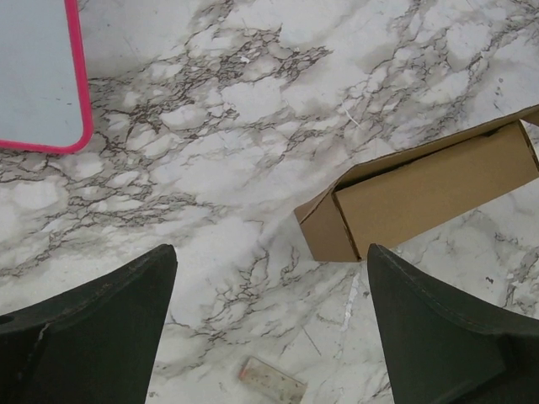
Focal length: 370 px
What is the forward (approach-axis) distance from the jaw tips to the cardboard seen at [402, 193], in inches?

Roughly 3.6 in.

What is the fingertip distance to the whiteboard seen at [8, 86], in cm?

Around 22.1 cm to the whiteboard seen at [8, 86].

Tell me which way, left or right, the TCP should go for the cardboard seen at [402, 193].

That's right.

